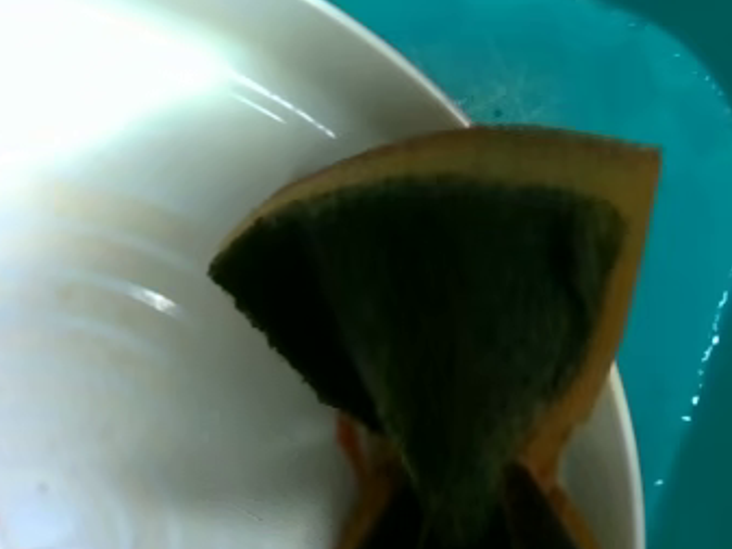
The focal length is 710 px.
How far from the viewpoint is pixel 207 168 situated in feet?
0.37

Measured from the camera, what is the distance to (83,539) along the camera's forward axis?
0.12m

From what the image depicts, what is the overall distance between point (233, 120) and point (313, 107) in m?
0.01

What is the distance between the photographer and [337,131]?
4.29 inches

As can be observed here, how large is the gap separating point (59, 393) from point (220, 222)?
3.6 centimetres

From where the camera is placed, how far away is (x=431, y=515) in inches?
3.08

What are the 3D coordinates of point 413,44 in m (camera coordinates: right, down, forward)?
(0.008, -0.038, 0.116)

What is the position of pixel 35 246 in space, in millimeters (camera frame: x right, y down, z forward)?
(-50, -5, 115)

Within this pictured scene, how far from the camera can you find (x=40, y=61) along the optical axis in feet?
0.36

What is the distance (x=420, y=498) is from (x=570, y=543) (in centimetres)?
1.8

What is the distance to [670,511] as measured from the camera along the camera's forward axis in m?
0.12

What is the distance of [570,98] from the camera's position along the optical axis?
0.386ft

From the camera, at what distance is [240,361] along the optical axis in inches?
4.62

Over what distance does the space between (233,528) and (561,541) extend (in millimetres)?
67

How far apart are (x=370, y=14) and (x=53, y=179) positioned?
0.182 feet

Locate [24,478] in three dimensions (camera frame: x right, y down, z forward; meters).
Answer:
(-0.052, 0.031, 0.118)

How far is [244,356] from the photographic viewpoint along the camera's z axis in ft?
0.38

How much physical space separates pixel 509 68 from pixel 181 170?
56 millimetres
